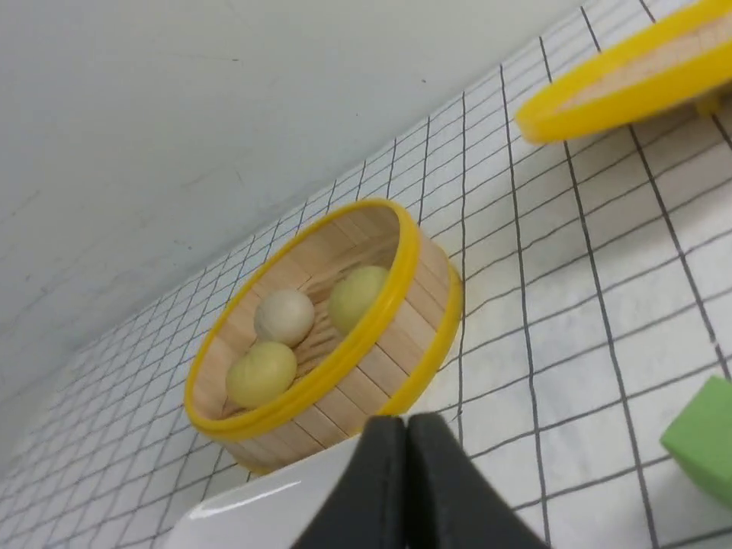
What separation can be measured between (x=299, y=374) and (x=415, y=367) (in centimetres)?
10.5

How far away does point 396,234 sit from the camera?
0.538 meters

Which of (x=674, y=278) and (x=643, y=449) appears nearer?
(x=643, y=449)

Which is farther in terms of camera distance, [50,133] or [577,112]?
[50,133]

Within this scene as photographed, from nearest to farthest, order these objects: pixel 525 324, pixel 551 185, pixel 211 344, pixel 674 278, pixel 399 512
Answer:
pixel 399 512
pixel 674 278
pixel 525 324
pixel 551 185
pixel 211 344

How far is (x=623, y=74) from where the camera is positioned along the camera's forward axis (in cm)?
50.3

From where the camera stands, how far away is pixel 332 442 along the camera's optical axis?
1.445ft

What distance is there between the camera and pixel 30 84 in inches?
32.63

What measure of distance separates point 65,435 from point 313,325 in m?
0.489

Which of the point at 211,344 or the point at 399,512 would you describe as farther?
the point at 211,344

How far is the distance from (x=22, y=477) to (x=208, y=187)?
43.6 centimetres

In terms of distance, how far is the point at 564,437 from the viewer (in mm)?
353

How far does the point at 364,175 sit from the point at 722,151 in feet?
1.464

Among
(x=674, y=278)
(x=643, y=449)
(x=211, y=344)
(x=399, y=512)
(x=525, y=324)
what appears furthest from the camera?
(x=211, y=344)

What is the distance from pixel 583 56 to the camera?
24.74 inches

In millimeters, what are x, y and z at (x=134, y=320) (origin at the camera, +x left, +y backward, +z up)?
(340, -1024, -68)

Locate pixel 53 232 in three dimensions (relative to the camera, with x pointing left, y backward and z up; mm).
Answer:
(430, -966, 57)

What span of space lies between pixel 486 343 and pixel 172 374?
0.446 metres

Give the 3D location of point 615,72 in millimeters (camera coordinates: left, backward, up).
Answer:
(-184, -512, 149)

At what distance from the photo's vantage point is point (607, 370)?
0.363m

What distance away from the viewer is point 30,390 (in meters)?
1.157

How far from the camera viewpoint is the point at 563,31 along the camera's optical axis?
697 millimetres

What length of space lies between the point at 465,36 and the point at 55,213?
587 mm
